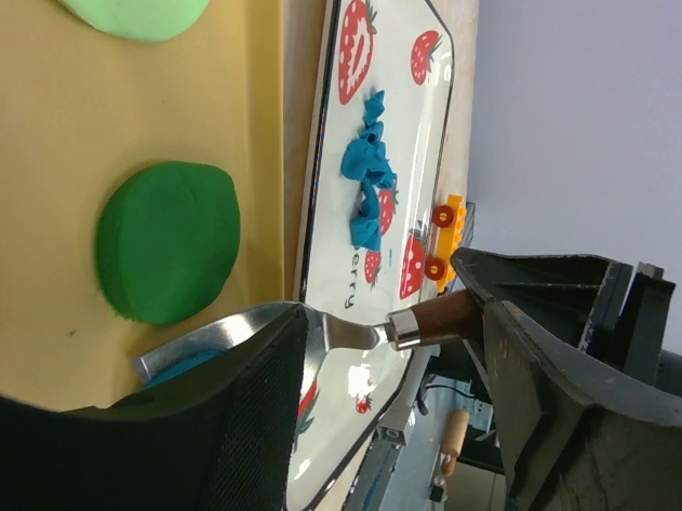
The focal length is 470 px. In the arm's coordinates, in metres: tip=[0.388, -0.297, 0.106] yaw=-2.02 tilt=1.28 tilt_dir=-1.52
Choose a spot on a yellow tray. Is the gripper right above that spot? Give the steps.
Yellow tray: pixel (71, 105)
Where the gripper would land: (196, 276)
Error right in the picture ~ -0.032 m
Error up in the picture ~ 0.064 m
Picture right, in the arm's axes = (cos(yaw), sin(yaw)) = (cos(-2.02), sin(-2.02)) = (-0.434, -0.901)
Picture up, in the arm's axes = (-sin(yaw), cos(yaw)) = (0.901, -0.434)
Move = error right * picture right + error up * picture up = -0.032 * (-0.434, -0.901) + 0.064 * (0.901, -0.434) = (0.072, 0.001) m
New position = tip + move = (0.388, -0.297) + (0.072, 0.001) = (0.460, -0.296) m
Distance to move = sqrt(0.072**2 + 0.001**2) = 0.072 m
Lined up (within 0.02 m)? 0.072 >= 0.02, so no
